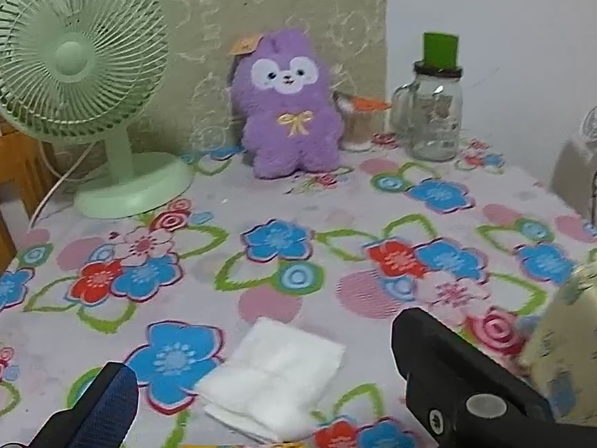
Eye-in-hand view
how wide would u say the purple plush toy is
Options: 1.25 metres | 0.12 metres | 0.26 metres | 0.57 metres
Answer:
0.12 metres
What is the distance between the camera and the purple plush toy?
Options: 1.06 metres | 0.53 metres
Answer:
0.53 metres
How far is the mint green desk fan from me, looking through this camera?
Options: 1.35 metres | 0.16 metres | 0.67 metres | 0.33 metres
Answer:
0.33 metres
